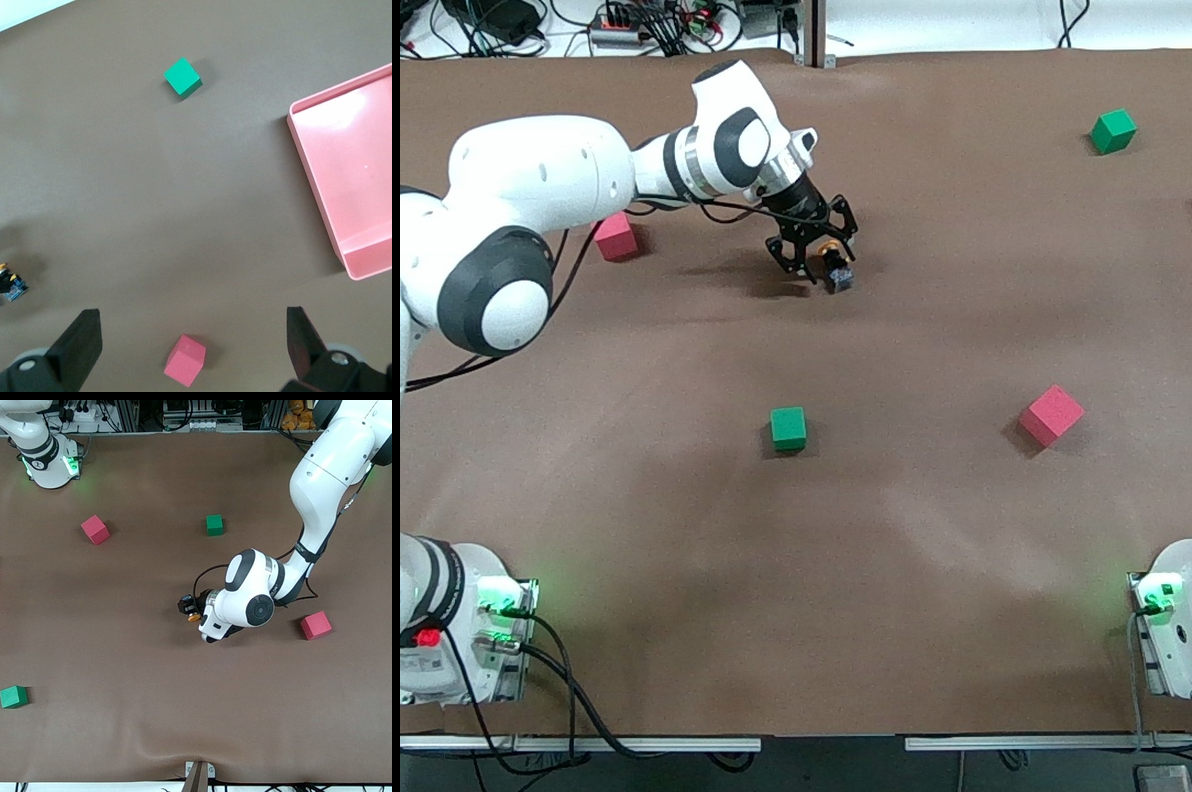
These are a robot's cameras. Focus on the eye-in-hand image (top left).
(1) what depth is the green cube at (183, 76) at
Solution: 22.2 inches
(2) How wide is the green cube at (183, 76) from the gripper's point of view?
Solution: 1.9 inches
